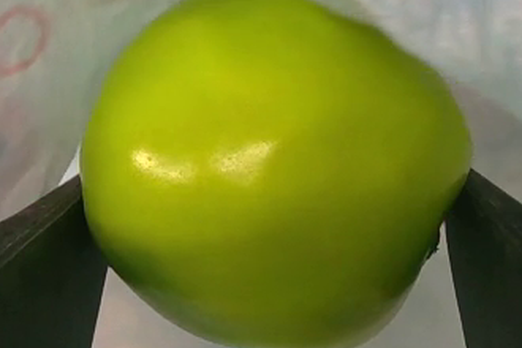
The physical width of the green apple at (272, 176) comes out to 7 cm.
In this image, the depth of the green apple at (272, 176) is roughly 11 cm.
